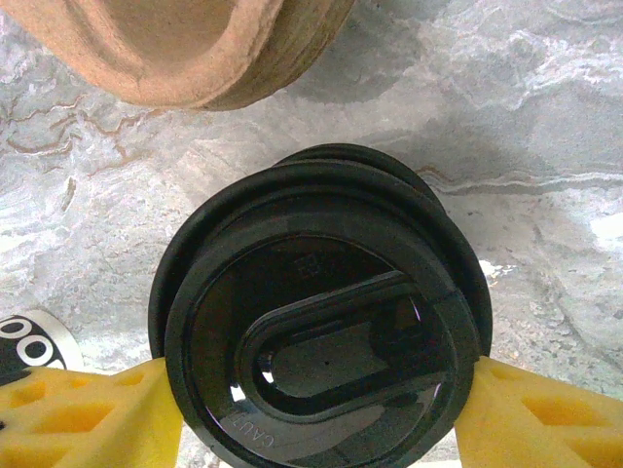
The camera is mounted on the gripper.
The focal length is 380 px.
**Question:** checking depth order, the spot at pixel <595, 289> or the spot at pixel <239, 298> nearer the camera?
**Answer:** the spot at pixel <239, 298>

**Question:** Distance of the spot at pixel <444, 448> from camera < 10 in? Return a boolean.
**Answer:** true

**Question:** What depth would a depth sensor at the camera report for the spot at pixel <483, 412>? Roughly is fine.
**Answer:** 3 in

**Question:** Which would the camera see as farther away: the spot at pixel <575, 118> or the spot at pixel <131, 315>?
**Answer:** the spot at pixel <131, 315>

**Question:** Estimate the true distance between the spot at pixel <483, 412> and the spot at pixel <239, 298>. Roughly is fine.
**Answer:** 2 in

**Question:** Report the depth value at the spot at pixel <565, 256>. Roughly is fine.
**Answer:** 5 in

**Question:** What's the length of the vector from the spot at pixel <565, 256> to the spot at pixel <131, 315>? Roughly is fine.
**Answer:** 9 in

